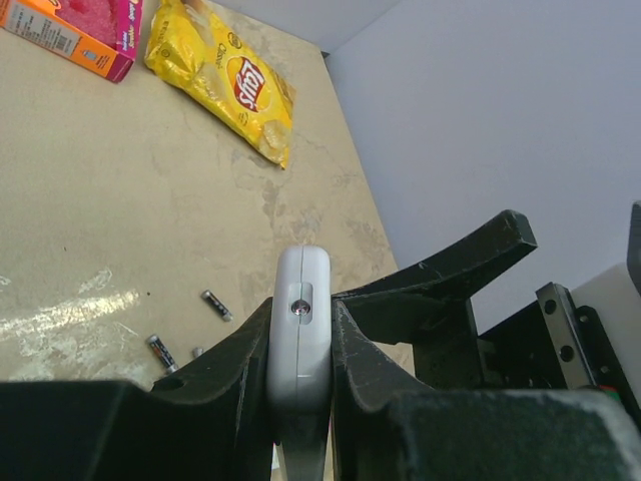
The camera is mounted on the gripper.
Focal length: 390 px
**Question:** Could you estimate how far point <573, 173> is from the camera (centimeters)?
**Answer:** Around 61 centimeters.

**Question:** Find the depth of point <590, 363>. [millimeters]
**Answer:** Around 146 millimeters.

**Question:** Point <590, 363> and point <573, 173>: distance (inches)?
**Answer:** Around 23 inches.

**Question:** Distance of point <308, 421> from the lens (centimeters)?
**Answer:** Around 10 centimeters.

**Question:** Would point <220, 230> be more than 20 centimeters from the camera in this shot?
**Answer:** Yes.

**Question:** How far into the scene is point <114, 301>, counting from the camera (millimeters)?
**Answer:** Around 347 millimeters.

